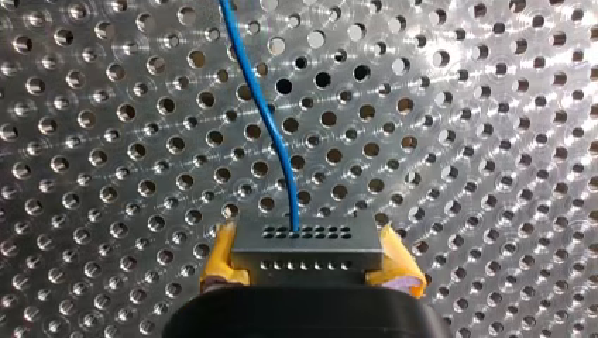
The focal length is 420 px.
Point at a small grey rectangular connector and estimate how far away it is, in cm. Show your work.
Pixel: (322, 255)
Edges: (231, 251), (381, 250)
Size in pixels = √((381 - 231)² + (251 - 250)²) = 150 px
Real size ≈ 4.3 cm
Distance = focal length · real size / size in pixels = 420 · 4.3 / 150 = 12.0 cm
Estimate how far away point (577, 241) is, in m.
0.243
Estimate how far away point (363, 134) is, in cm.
22.3
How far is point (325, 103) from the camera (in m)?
0.218
